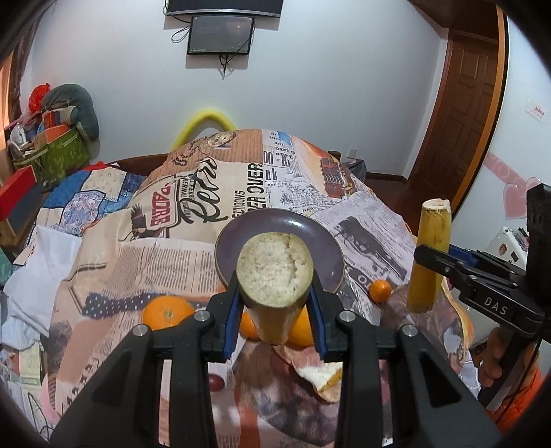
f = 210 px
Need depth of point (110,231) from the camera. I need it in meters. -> The depth is 0.296m.
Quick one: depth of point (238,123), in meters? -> I'd say 1.388m.
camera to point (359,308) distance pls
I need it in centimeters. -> It's about 26.0cm away.
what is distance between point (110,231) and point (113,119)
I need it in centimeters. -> About 134.9cm apart.
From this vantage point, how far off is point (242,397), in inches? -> Approximately 6.0in.
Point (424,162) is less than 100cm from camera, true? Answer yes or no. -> no
